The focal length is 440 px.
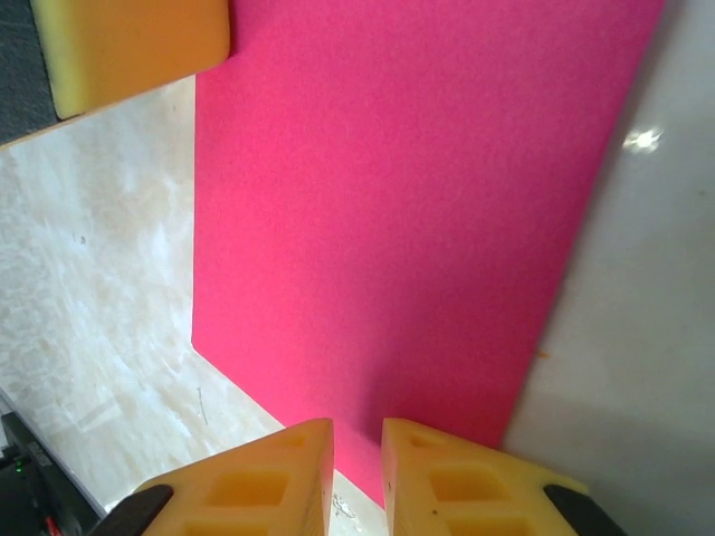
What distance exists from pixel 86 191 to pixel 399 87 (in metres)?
0.146

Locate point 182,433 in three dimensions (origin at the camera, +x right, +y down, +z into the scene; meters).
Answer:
(-0.064, 0.059, 0.159)

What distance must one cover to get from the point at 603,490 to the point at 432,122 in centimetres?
6.2

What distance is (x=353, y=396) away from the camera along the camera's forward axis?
96 mm

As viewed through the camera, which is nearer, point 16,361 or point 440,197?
point 440,197

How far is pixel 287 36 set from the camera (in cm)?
8.3

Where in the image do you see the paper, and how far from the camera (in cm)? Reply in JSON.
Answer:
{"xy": [413, 201], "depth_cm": 7.5}

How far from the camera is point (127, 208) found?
0.147m

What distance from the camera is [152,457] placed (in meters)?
0.185

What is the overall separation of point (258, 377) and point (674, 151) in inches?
4.02

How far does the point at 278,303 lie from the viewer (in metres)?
0.105

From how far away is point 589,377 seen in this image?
6.3 centimetres

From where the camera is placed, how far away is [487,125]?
0.210 ft

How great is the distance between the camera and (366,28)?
0.237 ft

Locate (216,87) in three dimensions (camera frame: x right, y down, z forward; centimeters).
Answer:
(-3.3, -4.3, 10.0)

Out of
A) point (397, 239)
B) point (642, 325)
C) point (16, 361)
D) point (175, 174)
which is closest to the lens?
point (642, 325)

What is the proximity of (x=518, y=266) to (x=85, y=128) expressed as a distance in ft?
0.519

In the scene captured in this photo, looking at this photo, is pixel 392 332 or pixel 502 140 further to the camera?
pixel 392 332
